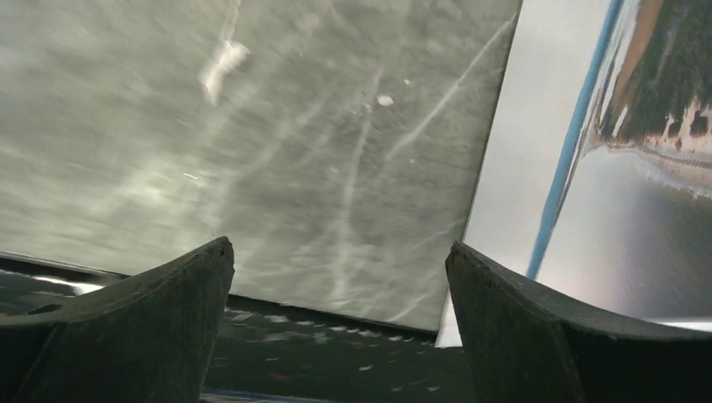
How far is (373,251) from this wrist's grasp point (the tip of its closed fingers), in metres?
0.08

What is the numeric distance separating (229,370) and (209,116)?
15.8 centimetres

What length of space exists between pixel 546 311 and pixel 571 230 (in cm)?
20.3

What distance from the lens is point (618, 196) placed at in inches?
9.79

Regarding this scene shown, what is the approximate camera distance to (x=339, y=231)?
21.5 centimetres

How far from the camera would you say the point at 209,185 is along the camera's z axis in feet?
0.63

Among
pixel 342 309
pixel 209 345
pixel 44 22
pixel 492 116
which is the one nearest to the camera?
pixel 209 345

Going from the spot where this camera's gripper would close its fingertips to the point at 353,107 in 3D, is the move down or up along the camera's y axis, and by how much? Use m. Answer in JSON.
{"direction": "up", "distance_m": 0.069}

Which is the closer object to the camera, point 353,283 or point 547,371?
point 547,371

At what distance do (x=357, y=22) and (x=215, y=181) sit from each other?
0.359 feet

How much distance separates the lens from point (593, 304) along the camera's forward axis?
0.902 feet

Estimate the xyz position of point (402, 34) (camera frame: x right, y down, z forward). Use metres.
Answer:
(0.025, -0.088, 0.186)

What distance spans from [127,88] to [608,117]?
273 mm

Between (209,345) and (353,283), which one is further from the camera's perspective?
(353,283)

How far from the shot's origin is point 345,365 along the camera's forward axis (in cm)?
24.7

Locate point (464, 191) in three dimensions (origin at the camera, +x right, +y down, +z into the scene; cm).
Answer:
(6.8, -0.7, 22.3)

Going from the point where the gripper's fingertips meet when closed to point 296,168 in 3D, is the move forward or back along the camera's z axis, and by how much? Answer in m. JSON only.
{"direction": "forward", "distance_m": 0.048}

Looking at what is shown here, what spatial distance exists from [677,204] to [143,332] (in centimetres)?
33.9

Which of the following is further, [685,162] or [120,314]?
[685,162]

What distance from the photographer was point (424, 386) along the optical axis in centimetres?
26.9

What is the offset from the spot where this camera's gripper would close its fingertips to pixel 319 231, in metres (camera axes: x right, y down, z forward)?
(-0.015, -0.001, 0.063)

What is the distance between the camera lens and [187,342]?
0.11m

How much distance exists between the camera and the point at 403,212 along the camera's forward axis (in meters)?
0.22

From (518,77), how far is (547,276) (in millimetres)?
141

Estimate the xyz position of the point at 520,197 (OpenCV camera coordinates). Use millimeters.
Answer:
(106, -4, 232)

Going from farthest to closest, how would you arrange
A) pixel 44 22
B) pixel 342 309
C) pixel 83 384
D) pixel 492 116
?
pixel 342 309, pixel 492 116, pixel 44 22, pixel 83 384

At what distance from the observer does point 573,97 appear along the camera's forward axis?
8.54 inches
